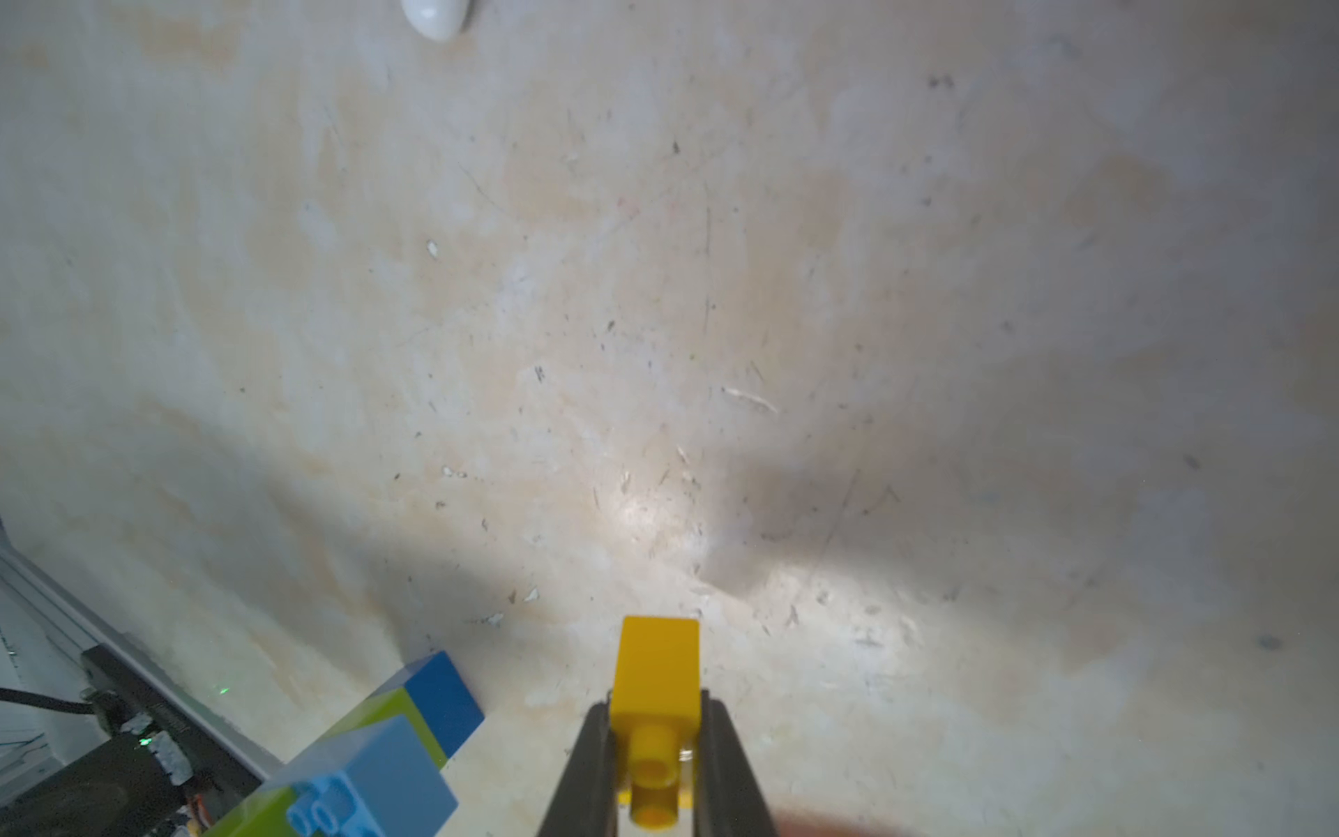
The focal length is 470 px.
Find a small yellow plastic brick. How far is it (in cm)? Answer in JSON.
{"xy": [657, 687], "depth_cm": 8.0}
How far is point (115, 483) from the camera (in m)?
0.279
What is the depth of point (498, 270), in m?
0.130
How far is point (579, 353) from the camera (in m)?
0.127
